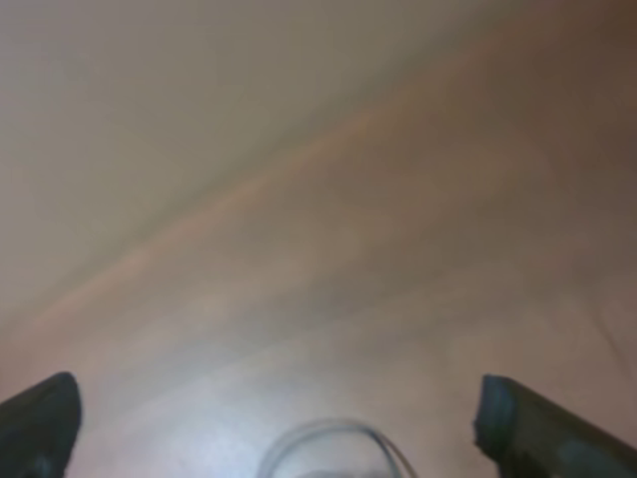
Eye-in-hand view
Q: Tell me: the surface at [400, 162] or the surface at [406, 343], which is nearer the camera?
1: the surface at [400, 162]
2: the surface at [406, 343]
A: 2
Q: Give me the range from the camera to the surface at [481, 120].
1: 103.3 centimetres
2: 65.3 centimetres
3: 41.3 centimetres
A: 3
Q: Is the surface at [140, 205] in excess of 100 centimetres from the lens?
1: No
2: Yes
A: 1
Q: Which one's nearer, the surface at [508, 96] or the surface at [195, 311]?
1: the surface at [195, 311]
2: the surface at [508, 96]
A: 2
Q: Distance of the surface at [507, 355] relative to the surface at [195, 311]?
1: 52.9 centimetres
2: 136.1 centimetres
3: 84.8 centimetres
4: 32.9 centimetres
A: 4
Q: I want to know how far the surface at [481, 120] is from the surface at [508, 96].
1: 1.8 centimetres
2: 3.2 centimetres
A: 2
